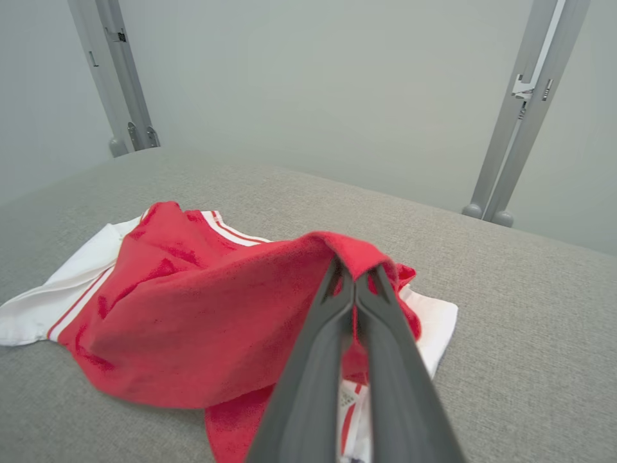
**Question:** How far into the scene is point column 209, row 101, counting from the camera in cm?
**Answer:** 88.2 cm

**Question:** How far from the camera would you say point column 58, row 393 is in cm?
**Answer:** 23.0 cm

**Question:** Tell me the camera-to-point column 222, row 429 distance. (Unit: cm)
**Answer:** 18.9 cm

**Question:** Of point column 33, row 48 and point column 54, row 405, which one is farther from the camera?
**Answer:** Point column 33, row 48

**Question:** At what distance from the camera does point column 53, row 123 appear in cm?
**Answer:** 78.0 cm

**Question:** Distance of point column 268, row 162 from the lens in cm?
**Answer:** 89.0 cm

